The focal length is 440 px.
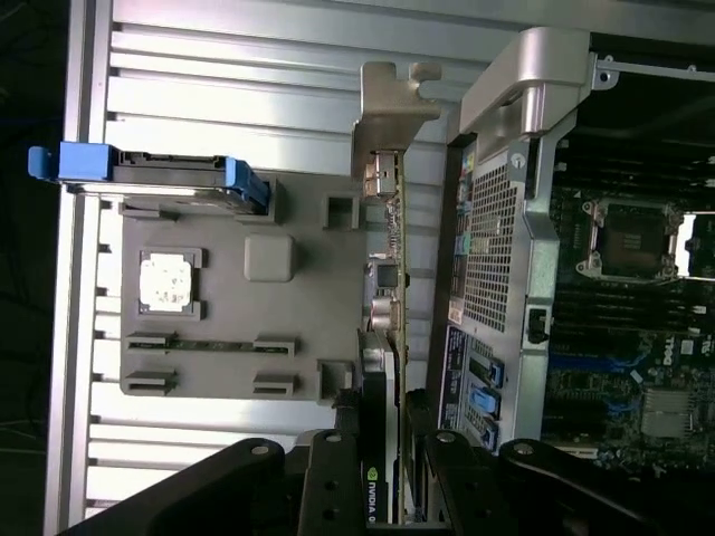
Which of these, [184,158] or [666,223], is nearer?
[184,158]

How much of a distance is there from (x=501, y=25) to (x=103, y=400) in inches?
20.06

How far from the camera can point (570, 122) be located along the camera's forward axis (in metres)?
0.26

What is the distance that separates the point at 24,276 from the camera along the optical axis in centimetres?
124.4

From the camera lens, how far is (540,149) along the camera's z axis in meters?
0.26

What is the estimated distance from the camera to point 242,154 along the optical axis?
0.40 meters

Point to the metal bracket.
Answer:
(393, 106)

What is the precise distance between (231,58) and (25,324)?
1.24m

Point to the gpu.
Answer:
(391,290)

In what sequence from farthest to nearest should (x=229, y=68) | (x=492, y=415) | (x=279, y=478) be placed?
(x=229, y=68) > (x=492, y=415) > (x=279, y=478)

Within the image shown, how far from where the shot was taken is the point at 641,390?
41.1 cm

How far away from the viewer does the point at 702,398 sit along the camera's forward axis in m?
0.42

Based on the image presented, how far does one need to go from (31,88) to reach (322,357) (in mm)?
1338

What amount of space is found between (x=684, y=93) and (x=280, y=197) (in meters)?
0.30

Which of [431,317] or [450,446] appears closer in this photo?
[450,446]

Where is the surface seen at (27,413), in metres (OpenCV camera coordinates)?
(-0.955, 0.408, 1.262)

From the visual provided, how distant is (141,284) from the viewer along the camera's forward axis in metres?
0.38

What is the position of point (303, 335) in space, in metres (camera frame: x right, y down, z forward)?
(-0.049, 0.057, 0.406)

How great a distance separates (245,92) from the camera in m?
0.40
